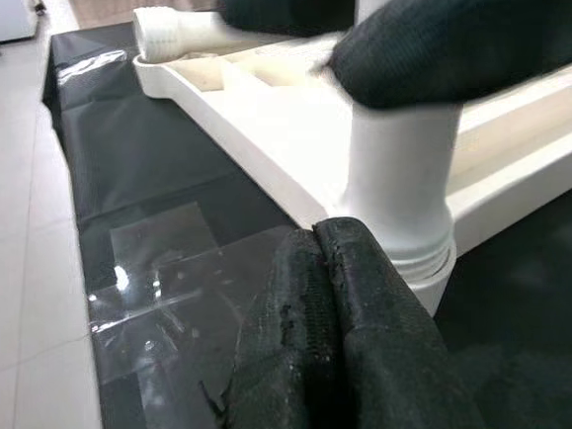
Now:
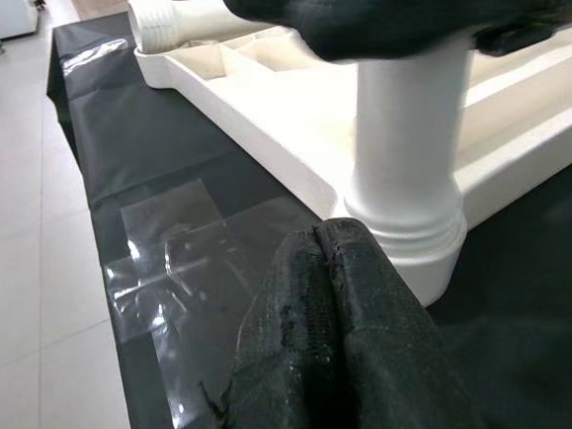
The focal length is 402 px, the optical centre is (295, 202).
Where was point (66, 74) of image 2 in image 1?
[61, 83]
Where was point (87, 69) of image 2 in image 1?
[83, 79]
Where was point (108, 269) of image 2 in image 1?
[93, 296]
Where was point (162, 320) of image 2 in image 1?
[150, 360]
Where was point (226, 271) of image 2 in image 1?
[221, 305]
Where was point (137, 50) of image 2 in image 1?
[138, 59]
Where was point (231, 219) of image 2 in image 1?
[227, 248]
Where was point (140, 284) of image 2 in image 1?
[128, 316]
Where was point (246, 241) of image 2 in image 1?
[243, 273]
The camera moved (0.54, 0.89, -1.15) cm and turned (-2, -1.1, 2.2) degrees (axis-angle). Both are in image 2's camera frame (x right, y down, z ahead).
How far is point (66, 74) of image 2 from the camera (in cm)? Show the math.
Match in image 1: (61, 83)
Lens distortion: small
Corrected for the turn = (61, 83) rotated by (2, 1.1, -2.2) degrees = (64, 78)
Shift in y = 78 − 74 = 4 px, too small to triangulate
Estimated depth ≈ 46.6 cm
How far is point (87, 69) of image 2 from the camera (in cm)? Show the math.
Match in image 1: (83, 79)
Lens distortion: small
Corrected for the turn = (83, 79) rotated by (2, 1.1, -2.2) degrees = (86, 73)
Shift in y = 73 − 69 = 4 px, too small to triangulate
Estimated depth ≈ 45.7 cm
